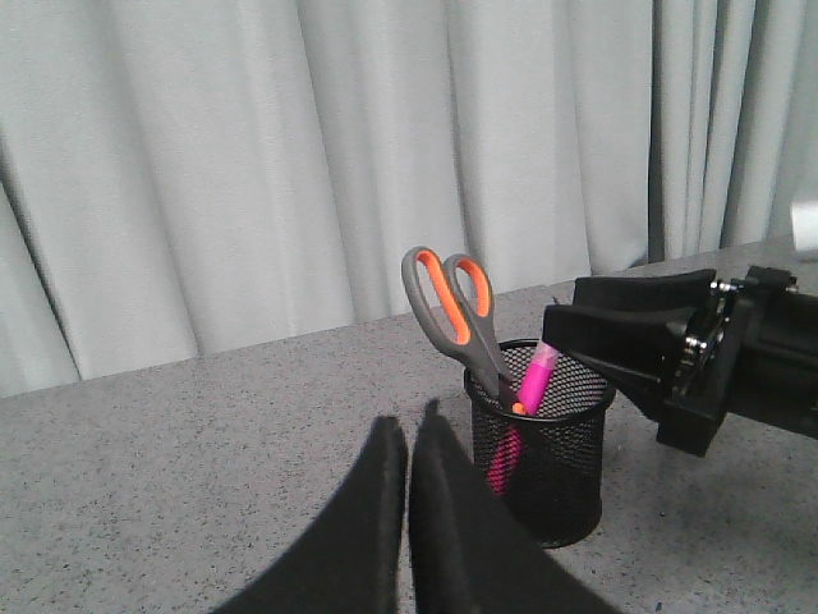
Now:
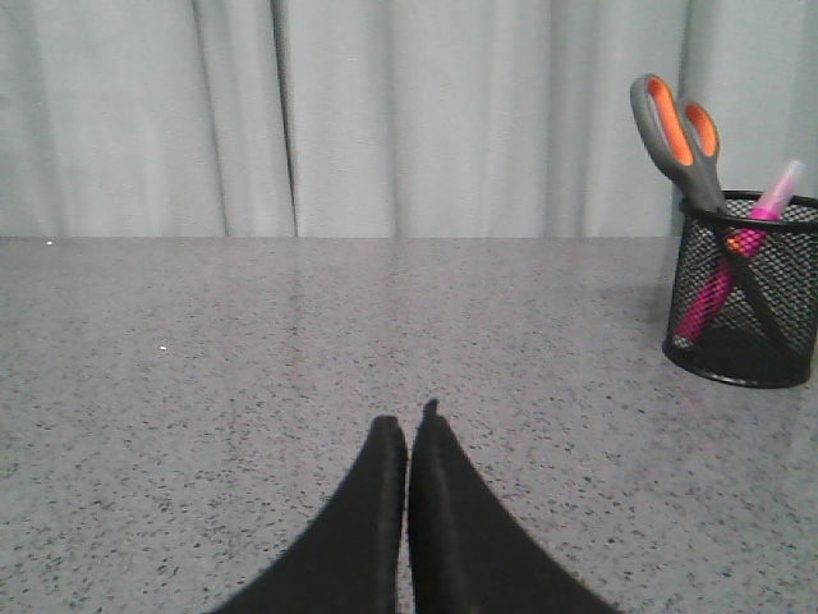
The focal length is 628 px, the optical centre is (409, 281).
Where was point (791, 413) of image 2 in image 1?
[585, 582]
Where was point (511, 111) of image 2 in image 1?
[298, 215]
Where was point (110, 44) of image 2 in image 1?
out of view
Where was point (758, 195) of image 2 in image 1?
[534, 341]
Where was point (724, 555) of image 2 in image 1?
out of view
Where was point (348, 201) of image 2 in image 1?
[134, 331]
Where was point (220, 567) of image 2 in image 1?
out of view
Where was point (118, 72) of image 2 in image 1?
out of view
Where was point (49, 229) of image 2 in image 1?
out of view
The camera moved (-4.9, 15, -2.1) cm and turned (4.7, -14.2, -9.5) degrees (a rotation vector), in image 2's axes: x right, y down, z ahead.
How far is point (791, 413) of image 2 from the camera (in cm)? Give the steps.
Match in image 1: (585, 582)
Lens distortion: small
Without the rotation = (585, 582) rotated by (-4.7, 14.2, 9.5) degrees = (715, 727)
Disparity in y = 727 − 413 = 314 px
Pixels from centre = 727 − 281 = 446 px
Depth = (focal length × move down − pixels from centre × move ahead) / disparity = (628 × 15 − 446 × (-2.1)) / 314 = (9420 − (-936.6)) / 314 = 10356.6 / 314 = 33.0 cm
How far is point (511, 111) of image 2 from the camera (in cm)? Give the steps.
Match in image 1: (298, 215)
Lens distortion: small
Without the rotation = (298, 215) rotated by (-4.7, 14.2, 9.5) degrees = (462, 263)
Disparity in y = 263 − 111 = 152 px
Pixels from centre = 263 − 281 = -18 px
Depth = (focal length × move down − pixels from centre × move ahead) / disparity = (628 × 15 − (-18) × (-2.1)) / 152 = (9420 − 37.8) / 152 = 9382.2 / 152 = 61.7 cm
